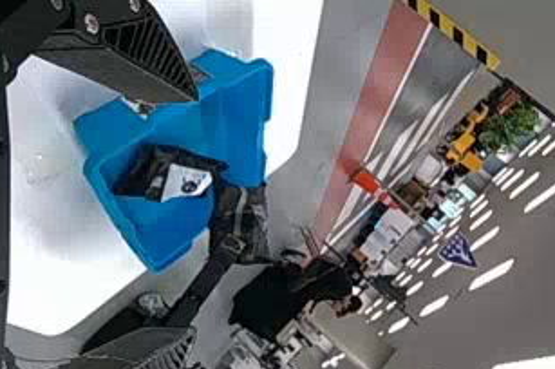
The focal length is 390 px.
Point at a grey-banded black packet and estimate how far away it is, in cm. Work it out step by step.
Location: (170, 174)
Endpoints: (167, 199), (176, 147)
Apparent span = sqrt((176 - 167)^2 + (199 - 147)^2) = 53 px
True span ≈ 6.9 cm
Depth = focal length * true span / apparent span = 390 * 6.9 / 53 = 50.8 cm
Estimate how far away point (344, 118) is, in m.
3.492
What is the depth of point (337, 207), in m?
6.129
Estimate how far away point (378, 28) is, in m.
2.711
